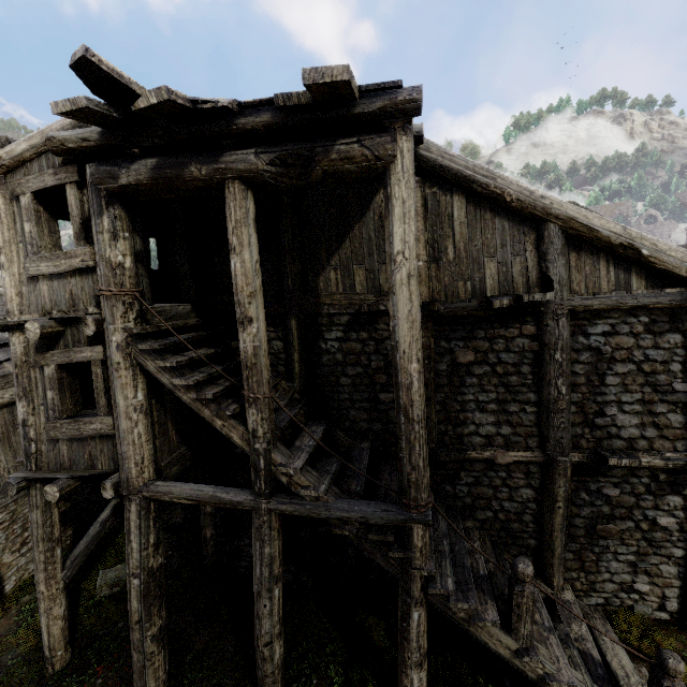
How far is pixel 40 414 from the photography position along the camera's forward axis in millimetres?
6176

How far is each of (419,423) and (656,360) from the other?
4.70m

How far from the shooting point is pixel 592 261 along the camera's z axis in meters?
6.04

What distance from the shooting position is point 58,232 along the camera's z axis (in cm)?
602

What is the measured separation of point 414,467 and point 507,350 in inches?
124

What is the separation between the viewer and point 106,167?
16.5 ft

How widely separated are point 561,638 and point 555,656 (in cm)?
87

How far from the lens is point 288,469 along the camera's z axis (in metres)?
5.10

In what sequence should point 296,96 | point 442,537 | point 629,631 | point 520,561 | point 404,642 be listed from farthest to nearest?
point 629,631
point 442,537
point 404,642
point 520,561
point 296,96

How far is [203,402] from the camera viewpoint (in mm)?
5375

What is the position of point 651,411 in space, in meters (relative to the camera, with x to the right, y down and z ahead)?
(5.49, 1.22, 6.14)

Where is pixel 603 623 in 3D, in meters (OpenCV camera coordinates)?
(4.93, 5.30, 6.51)

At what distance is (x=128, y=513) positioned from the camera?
5.81m

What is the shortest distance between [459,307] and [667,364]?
3655 mm

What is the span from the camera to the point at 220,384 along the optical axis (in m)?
5.68

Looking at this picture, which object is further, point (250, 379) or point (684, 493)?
point (684, 493)

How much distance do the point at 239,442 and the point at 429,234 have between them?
195 inches

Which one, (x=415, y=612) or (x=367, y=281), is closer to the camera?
(x=415, y=612)

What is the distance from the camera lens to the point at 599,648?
607cm

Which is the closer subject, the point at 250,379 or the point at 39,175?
the point at 250,379

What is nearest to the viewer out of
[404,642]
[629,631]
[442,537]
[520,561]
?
[520,561]

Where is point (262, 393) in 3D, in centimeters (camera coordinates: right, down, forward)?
(-121, 74, 512)

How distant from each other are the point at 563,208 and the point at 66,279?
8514 millimetres
